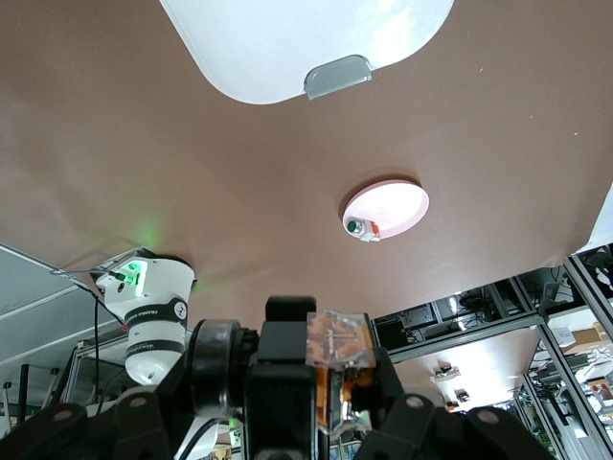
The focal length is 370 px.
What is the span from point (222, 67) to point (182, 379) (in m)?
0.284

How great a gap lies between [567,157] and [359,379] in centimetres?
82.9

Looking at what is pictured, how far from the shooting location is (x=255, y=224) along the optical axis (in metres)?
0.770

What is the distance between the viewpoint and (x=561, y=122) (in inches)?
26.14

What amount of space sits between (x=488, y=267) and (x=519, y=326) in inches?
30.40

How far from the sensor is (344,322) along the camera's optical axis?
14.0cm

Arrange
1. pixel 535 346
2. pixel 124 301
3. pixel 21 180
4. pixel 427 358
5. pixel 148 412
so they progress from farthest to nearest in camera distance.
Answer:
pixel 535 346 → pixel 427 358 → pixel 124 301 → pixel 21 180 → pixel 148 412

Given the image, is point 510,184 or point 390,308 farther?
point 390,308

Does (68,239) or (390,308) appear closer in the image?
(68,239)

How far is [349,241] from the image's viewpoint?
2.872 feet

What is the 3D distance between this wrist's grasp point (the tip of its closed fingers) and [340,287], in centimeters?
90.7

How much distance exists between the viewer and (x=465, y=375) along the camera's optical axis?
2.244 metres

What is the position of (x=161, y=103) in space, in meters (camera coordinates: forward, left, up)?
(0.518, 0.208, 0.183)

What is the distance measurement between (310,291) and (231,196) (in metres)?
0.458

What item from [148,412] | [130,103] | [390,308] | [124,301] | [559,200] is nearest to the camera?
[148,412]

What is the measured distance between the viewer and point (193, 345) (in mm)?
130

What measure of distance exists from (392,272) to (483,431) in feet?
3.152

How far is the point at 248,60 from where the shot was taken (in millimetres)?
328

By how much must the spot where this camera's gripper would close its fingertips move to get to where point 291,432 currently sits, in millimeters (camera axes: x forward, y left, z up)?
(-44, -5, -2)

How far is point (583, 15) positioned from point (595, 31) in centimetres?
3.9

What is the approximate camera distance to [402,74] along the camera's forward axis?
0.536 meters

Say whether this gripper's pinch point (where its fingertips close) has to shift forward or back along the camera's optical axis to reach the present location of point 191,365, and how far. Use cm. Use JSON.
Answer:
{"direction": "back", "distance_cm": 3.6}

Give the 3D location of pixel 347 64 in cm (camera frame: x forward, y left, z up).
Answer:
(34.4, -3.5, 15.8)

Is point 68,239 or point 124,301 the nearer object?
point 68,239

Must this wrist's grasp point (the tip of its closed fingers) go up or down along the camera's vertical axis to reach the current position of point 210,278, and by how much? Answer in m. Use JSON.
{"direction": "down", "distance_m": 0.047}

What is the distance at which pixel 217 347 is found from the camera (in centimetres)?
12.7

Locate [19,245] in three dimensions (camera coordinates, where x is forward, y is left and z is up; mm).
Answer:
(711, 560, -23)
